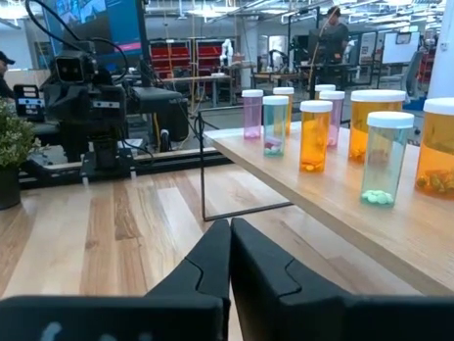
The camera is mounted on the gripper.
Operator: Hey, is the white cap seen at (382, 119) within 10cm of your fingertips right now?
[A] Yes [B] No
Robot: [B]
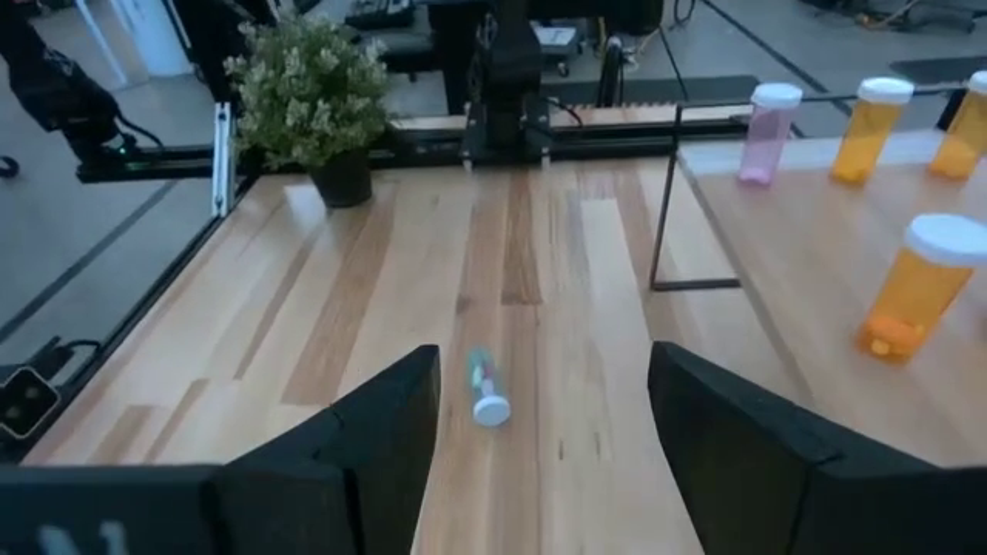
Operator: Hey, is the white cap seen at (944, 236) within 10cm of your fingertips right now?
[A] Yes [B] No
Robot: [B]
